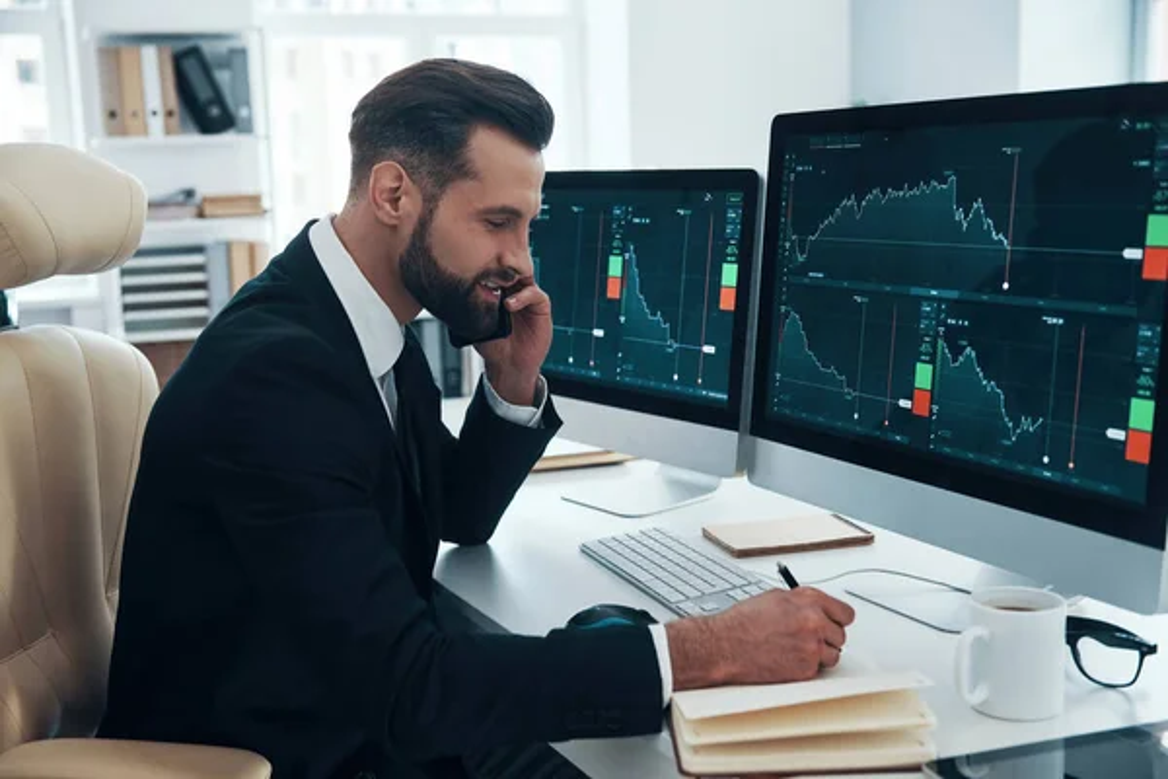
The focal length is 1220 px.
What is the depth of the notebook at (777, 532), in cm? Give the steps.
Edges: (712, 543), (861, 526)
Physical size ~ 19.1 cm
Size in the image = sqrt((861 - 712)**2 + (543 - 526)**2) = 150 px
Depth = focal length * physical size / size in the image = 1220 * 19.1 / 150 = 155.3 cm
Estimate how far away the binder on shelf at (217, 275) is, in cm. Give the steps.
Edges: (216, 241), (221, 310)
Physical size ~ 21.5 cm
Size in the image = sqrt((221 - 216)**2 + (310 - 241)**2) = 69 px
Depth = focal length * physical size / size in the image = 1220 * 21.5 / 69 = 380.1 cm
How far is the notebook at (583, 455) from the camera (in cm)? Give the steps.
Edges: (533, 467), (634, 457)
Physical size ~ 16.9 cm
Size in the image = sqrt((634 - 533)**2 + (467 - 457)**2) = 101 px
Depth = focal length * physical size / size in the image = 1220 * 16.9 / 101 = 204.1 cm
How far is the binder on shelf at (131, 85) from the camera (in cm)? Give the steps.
Edges: (127, 46), (135, 135)
Physical size ~ 27.7 cm
Size in the image = sqrt((135 - 127)**2 + (135 - 46)**2) = 89 px
Depth = focal length * physical size / size in the image = 1220 * 27.7 / 89 = 379.7 cm
